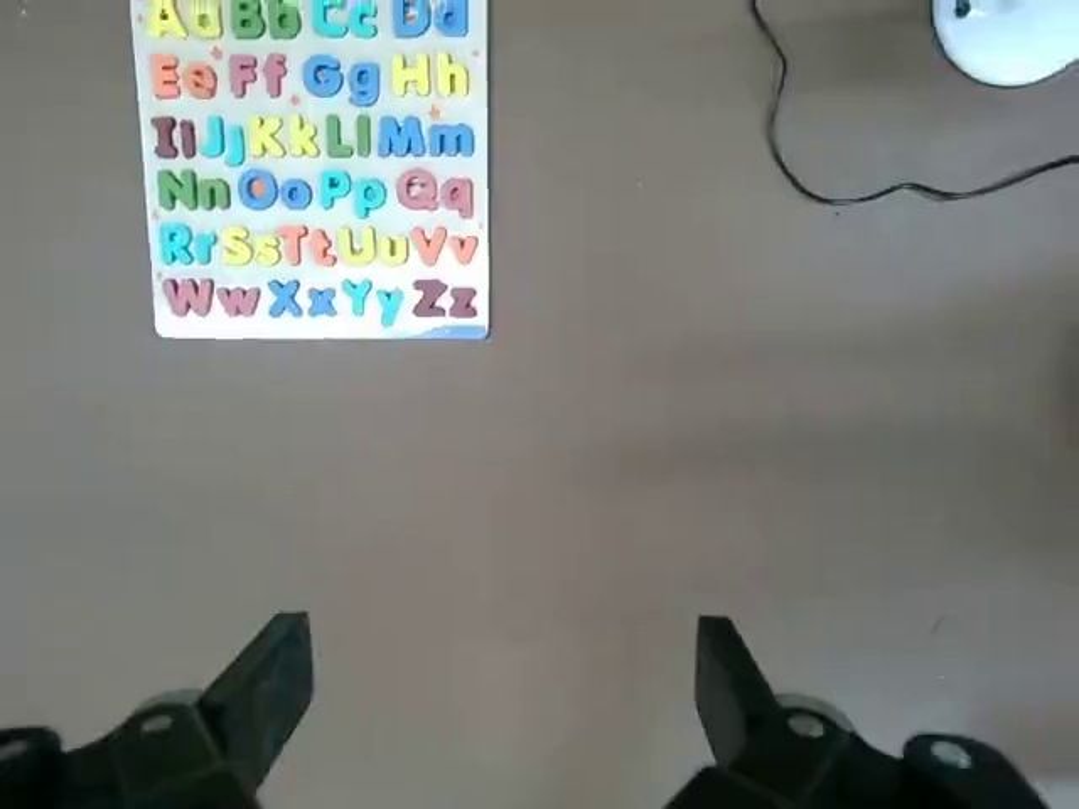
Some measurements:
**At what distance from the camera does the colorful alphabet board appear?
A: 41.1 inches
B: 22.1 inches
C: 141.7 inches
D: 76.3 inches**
B

